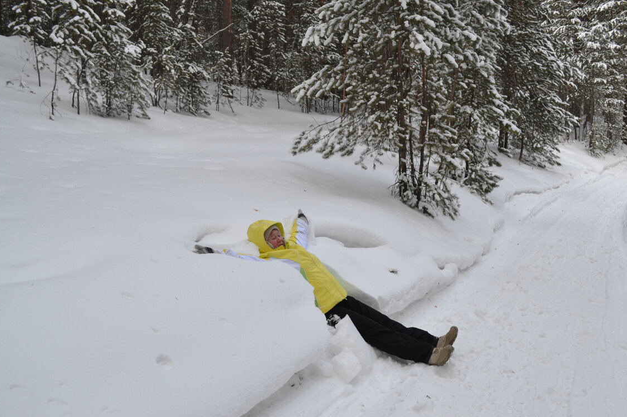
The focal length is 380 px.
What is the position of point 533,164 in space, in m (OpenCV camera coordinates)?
(9.64, -1.90, 16.71)

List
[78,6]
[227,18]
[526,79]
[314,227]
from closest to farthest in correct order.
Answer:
[314,227], [78,6], [526,79], [227,18]

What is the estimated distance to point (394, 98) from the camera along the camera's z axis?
258 inches

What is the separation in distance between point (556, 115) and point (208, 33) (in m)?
23.2

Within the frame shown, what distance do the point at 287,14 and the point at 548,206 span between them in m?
20.0

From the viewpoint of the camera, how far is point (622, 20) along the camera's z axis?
21.3 metres

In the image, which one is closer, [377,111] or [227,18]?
[377,111]

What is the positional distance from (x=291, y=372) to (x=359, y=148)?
31.4 ft

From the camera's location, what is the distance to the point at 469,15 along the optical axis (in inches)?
267

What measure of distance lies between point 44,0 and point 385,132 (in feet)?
33.6

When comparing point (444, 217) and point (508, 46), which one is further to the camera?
point (508, 46)

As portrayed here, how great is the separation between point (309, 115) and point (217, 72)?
5811 millimetres

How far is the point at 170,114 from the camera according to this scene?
1397cm

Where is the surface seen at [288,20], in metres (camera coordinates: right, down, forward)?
(-1.58, -11.93, 23.89)

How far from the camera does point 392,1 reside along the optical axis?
6141 millimetres

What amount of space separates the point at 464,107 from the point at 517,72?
12.7ft

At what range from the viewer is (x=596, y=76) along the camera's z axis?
865 inches

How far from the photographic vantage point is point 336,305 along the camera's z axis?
3.58m

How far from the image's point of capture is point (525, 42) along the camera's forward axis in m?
10.7

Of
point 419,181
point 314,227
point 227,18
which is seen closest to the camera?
point 314,227

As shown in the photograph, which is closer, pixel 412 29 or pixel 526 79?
pixel 412 29

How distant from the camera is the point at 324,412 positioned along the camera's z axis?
2.68m

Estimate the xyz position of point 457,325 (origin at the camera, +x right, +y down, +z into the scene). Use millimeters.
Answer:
(1527, 1247, 4060)
